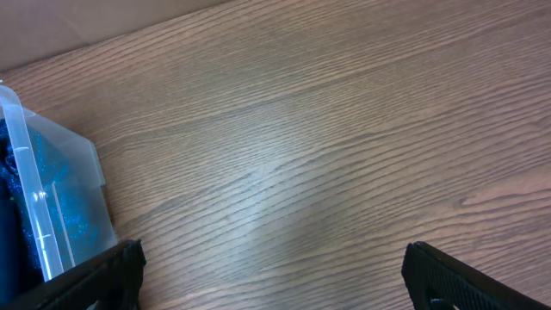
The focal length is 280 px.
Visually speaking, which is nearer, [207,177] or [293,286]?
[293,286]

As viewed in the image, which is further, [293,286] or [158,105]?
[158,105]

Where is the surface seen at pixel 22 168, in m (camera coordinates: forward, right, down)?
(0.239, -0.217, 0.013)

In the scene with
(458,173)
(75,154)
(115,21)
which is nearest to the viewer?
(75,154)

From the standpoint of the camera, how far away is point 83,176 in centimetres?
33.4

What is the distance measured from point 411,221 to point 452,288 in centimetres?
31.2

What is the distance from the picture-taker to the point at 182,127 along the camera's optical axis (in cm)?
38.1

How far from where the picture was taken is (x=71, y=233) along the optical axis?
0.279m

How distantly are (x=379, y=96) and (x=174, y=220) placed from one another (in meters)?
0.319

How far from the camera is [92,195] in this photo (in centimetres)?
33.9

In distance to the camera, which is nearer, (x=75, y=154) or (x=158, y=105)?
(x=75, y=154)

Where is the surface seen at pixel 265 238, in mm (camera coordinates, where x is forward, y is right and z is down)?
(352, -9, 106)

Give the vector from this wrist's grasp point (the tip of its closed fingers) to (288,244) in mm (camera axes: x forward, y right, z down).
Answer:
(255, 20, 78)

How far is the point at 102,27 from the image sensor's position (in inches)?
15.26

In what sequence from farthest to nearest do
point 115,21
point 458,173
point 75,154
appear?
1. point 115,21
2. point 458,173
3. point 75,154

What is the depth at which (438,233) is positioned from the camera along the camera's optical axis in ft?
1.139

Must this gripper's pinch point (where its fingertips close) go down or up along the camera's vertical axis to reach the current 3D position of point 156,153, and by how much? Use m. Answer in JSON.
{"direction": "up", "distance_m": 0.035}

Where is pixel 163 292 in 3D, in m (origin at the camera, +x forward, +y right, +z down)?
(0.344, -0.136, 0.172)

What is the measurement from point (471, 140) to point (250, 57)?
1.051 ft

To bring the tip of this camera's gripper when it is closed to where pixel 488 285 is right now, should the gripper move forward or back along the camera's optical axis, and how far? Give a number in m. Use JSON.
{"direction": "back", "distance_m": 0.032}

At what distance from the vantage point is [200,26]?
0.408 m

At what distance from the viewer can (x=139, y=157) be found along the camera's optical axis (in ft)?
1.231

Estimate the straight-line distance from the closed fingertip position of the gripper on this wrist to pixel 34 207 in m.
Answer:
0.245

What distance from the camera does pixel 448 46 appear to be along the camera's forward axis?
0.392 metres

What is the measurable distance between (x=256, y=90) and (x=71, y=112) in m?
0.262

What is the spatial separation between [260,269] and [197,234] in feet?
0.297

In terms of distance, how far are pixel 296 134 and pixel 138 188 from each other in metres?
0.222
